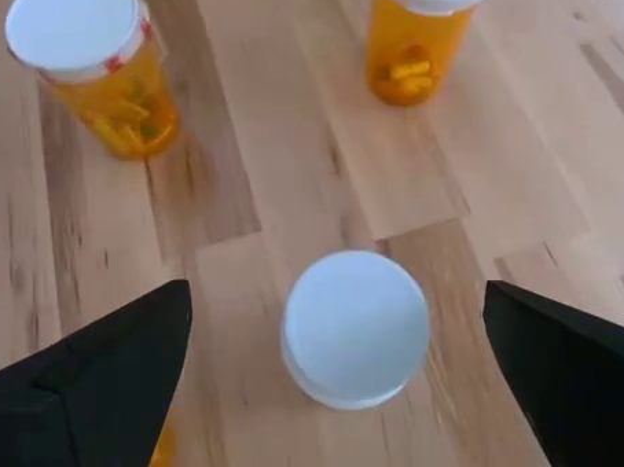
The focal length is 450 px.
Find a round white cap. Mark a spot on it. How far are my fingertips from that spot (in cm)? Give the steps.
Where the fingertips would meet: at (345, 296), depth ≈ 10.9 cm
Round white cap: at (79, 22), depth ≈ 14.8 cm
Forward = object depth − fingertip depth = 14.8 − 10.9 = 3.9 cm
Right of the fingertips ≈ -8.5 cm
Down from the fingertips ≈ -8.5 cm
Distance = √(forward² + right² + down²) = √(3.9² + (-8.5)² + (-8.5)²) = 12.6 cm
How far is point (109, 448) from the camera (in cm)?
7.1
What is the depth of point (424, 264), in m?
0.184
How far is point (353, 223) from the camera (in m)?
0.191
